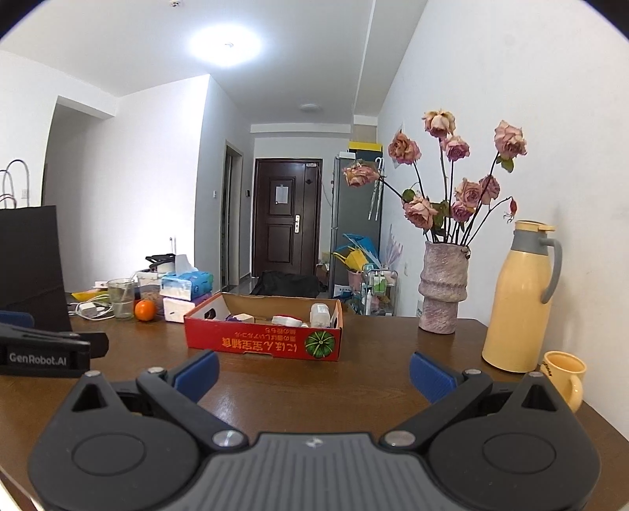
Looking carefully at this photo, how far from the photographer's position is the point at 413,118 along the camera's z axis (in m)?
1.807

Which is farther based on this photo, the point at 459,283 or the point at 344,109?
the point at 344,109

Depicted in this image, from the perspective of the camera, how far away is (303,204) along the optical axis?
483.3cm

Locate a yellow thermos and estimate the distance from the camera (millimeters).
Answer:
[517,298], 478 millimeters

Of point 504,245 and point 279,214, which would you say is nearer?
point 504,245

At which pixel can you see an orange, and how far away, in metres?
(144, 309), 0.683 metres

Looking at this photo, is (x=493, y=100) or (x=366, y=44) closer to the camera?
(x=493, y=100)

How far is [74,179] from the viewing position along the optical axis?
2716 millimetres

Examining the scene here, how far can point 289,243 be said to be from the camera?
4.973 metres

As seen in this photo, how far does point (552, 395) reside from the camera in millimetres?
61

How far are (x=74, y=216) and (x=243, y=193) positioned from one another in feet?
8.568

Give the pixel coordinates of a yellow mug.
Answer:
[564,373]

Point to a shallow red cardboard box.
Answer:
[263,345]

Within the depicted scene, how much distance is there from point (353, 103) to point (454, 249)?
3.617 m

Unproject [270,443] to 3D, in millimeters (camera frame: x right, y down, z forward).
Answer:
(-9, 33, 54)

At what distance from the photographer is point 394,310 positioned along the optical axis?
7.626 ft

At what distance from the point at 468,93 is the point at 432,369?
133.3 cm

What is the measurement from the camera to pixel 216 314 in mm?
706

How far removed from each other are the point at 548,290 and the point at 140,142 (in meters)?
3.675

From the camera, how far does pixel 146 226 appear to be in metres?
2.816

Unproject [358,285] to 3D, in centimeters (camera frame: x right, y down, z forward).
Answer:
(40.9, 1.0, 279.1)
